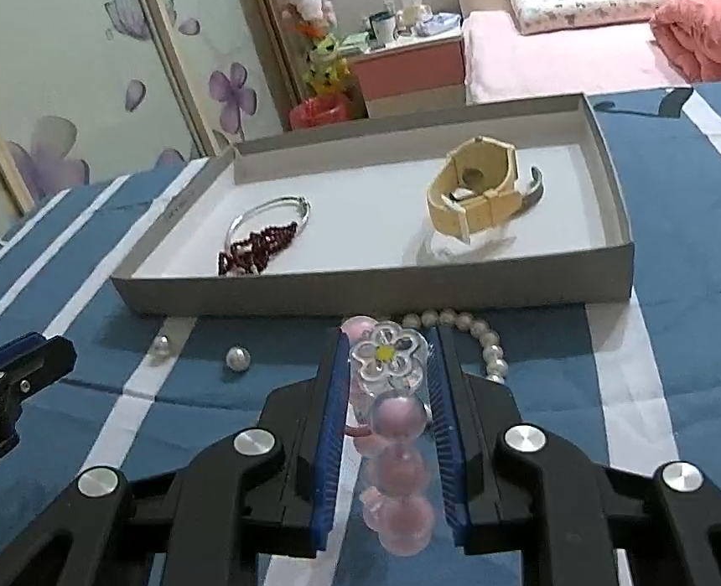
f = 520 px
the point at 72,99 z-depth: 113.6 centimetres
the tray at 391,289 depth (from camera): 26.5 centimetres
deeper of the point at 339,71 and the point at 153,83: the point at 339,71
